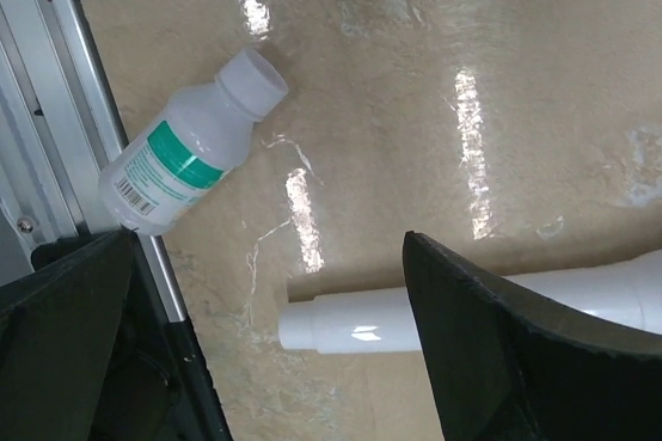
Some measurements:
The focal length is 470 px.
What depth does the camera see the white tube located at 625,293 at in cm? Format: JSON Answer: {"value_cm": 20.6}
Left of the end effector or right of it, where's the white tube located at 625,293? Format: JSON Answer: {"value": "right"}
